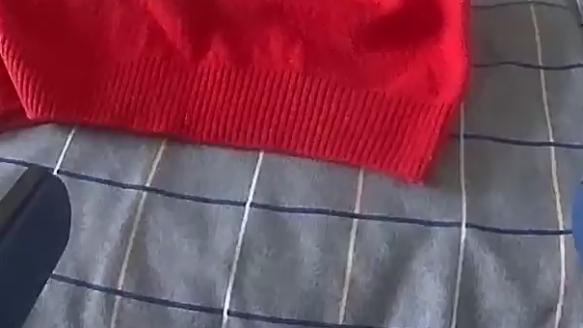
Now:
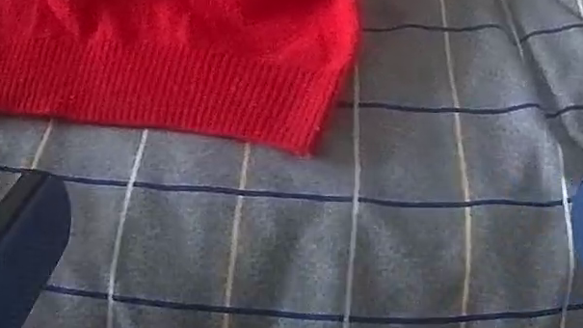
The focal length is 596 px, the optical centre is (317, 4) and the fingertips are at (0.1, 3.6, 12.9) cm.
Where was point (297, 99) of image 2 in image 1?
[409, 129]
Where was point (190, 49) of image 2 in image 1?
[304, 77]
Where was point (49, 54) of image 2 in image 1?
[161, 73]
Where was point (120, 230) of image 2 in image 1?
[238, 248]
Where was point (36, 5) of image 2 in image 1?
[145, 23]
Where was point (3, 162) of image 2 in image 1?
[115, 178]
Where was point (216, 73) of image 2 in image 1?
[330, 101]
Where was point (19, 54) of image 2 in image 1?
[130, 72]
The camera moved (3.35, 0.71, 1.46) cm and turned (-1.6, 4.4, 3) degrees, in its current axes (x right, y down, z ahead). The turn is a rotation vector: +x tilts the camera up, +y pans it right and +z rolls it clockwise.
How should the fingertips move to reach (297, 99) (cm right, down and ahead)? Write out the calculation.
Same point in image 1: (409, 129)
Lens distortion: small
Without the rotation = (409, 129) rotated by (1.6, -4.4, -3) degrees = (368, 107)
Shift in x = 368 - 297 = 71 px
Pixels from centre = 368 - 317 = 51 px
Depth = (focal length · move right - pixels from centre · move ahead) / shift = (596 · 3.35 - 51 · 1.46) / 71 = (1996.6 - 74.46) / 71 = 1922.14 / 71 = 27.1 cm
Right of the camera = (x - centre x) · depth / focal length = (297 - 317) · 27.1 / 596 = -0.9 cm
Down from the camera = (y - centre y) · depth / focal length = (99 - 4) · 27.1 / 596 = 4.3 cm
Offset = (right, down, depth) - fingertips = (-0.9, 4.3, 27.1) - (0.1, 3.6, 12.9) = (-1.0, 0.7, 14.2) cm
Between the fingers? no
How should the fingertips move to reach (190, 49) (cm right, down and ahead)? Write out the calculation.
Same point in image 1: (304, 77)
Lens distortion: small
Without the rotation = (304, 77) rotated by (1.6, -4.4, -3) degrees = (262, 62)
Shift in x = 262 - 190 = 72 px
Pixels from centre = 262 - 317 = -55 px
Depth = (focal length · move right - pixels from centre · move ahead) / shift = (596 · 3.35 - (-55) · 1.46) / 72 = (1996.6 - (-80.3)) / 72 = 2076.9 / 72 = 28.8 cm
Right of the camera = (x - centre x) · depth / focal length = (190 - 317) · 28.8 / 596 = -6.1 cm
Down from the camera = (y - centre y) · depth / focal length = (49 - 4) · 28.8 / 596 = 2.2 cm
Offset = (right, down, depth) - fingertips = (-6.1, 2.2, 28.8) - (0.1, 3.6, 12.9) = (-6.2, -1.4, 15.9) cm
Between the fingers? no
